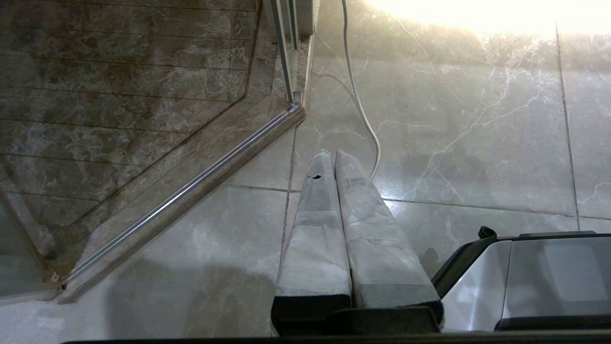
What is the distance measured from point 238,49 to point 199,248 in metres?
0.45

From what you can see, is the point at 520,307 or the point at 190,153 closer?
the point at 520,307

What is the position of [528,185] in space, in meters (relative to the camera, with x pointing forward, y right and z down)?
(0.632, 0.465, 0.018)

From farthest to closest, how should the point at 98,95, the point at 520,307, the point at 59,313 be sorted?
1. the point at 98,95
2. the point at 59,313
3. the point at 520,307

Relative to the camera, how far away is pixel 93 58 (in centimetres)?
71.2

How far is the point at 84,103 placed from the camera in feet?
2.23

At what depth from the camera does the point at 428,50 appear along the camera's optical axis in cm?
71.6

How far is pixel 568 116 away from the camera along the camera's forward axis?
664 mm

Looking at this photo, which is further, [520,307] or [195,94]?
[195,94]

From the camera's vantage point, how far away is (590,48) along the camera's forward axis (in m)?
0.70

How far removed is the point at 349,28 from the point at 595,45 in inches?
22.24

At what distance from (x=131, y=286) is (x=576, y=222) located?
890 mm

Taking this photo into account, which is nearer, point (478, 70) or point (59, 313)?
point (59, 313)

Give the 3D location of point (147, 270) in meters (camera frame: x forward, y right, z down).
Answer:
(0.604, -0.307, 0.183)

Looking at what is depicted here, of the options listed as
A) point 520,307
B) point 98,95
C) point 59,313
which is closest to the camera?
point 520,307

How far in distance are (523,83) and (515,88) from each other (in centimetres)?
2.3

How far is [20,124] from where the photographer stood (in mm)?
673

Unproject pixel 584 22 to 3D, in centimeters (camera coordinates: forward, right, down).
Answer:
(72.0, 65.9, -36.2)

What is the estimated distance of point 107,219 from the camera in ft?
2.02

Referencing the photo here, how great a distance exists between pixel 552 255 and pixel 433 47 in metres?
0.53

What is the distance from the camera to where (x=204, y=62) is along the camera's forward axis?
2.309ft

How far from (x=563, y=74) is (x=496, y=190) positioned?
326mm

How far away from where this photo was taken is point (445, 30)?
72.7 cm
